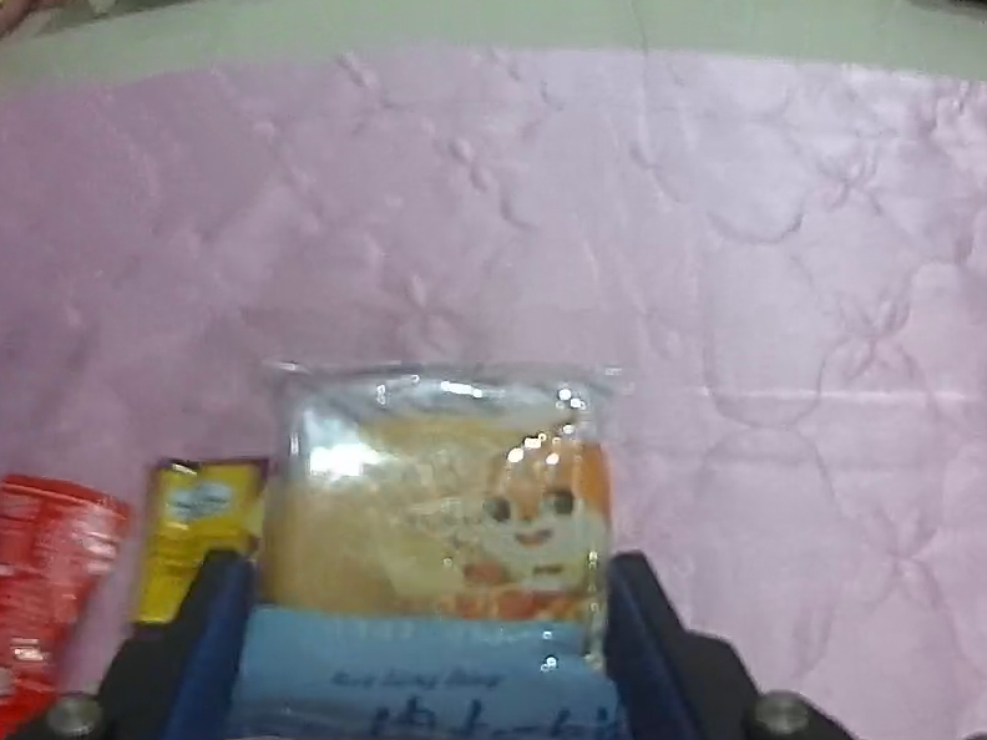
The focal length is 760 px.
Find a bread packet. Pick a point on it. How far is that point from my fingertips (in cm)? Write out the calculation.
Where the fingertips would meet: pixel (431, 579), depth ≈ 12.9 cm
Bread packet: pixel (441, 520), depth ≈ 11.2 cm
Forward = object depth − fingertip depth = 11.2 − 12.9 = -1.7 cm
Right of the fingertips ≈ 0.1 cm
Down from the fingertips ≈ -1.4 cm
Total distance = √(forward² + right² + down²) = √((-1.7)² + 0.1² + (-1.4)²) = 2.2 cm
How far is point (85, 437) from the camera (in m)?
0.235
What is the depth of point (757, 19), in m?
1.073
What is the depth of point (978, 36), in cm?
100.2
